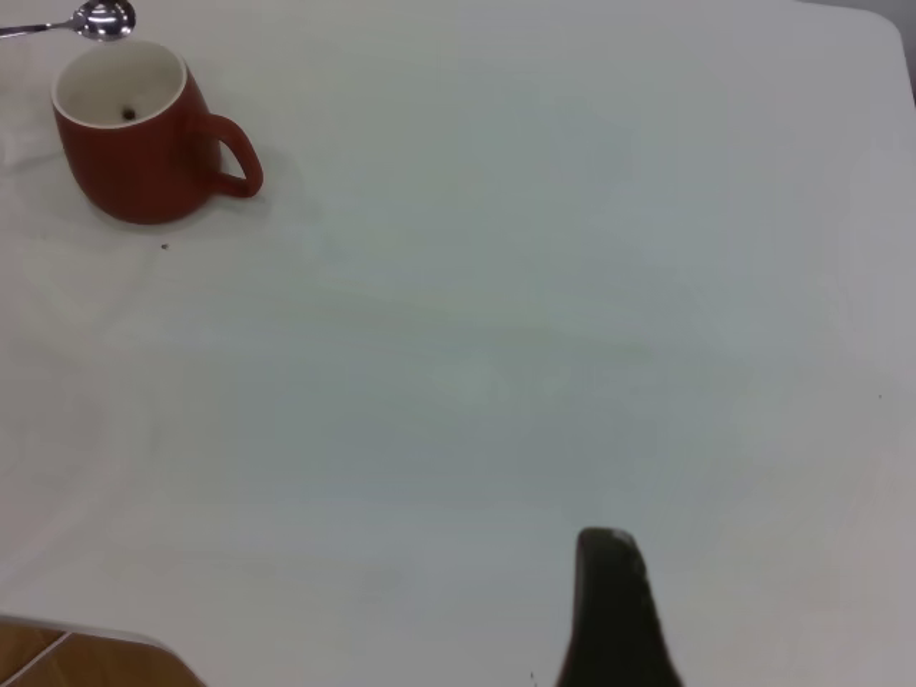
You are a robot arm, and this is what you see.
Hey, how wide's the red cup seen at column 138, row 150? 8.8 cm
